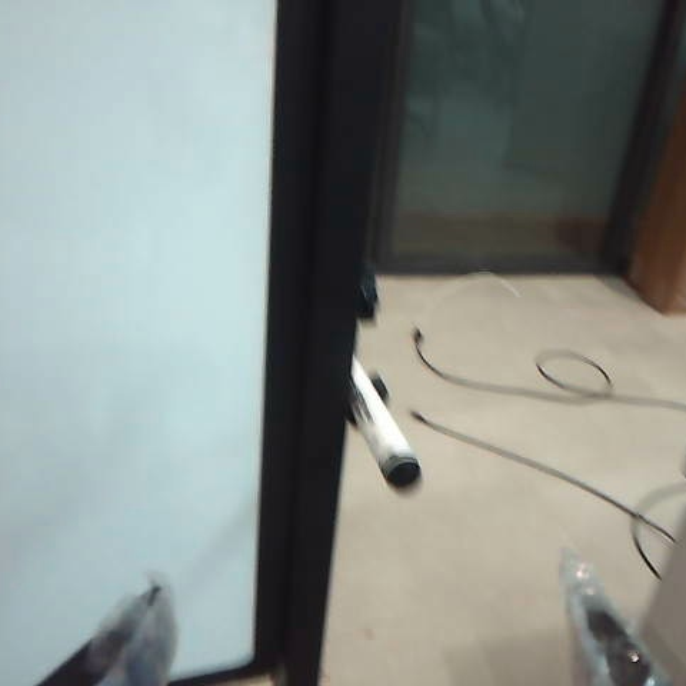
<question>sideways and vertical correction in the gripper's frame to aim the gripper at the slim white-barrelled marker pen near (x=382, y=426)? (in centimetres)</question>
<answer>left: 1.4 centimetres, down: 9.3 centimetres</answer>
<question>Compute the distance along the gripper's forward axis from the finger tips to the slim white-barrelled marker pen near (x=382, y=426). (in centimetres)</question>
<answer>~15.3 centimetres</answer>
